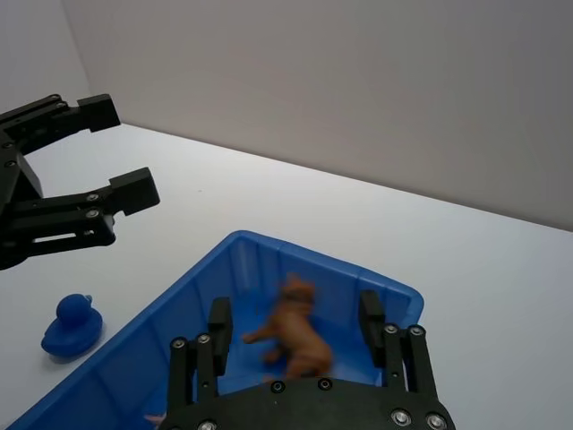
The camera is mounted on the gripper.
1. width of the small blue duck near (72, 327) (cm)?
4.3
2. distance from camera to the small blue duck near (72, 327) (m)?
0.311
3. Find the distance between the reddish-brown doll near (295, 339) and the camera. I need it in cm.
27.8
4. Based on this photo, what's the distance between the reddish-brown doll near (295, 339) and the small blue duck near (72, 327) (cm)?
20.0
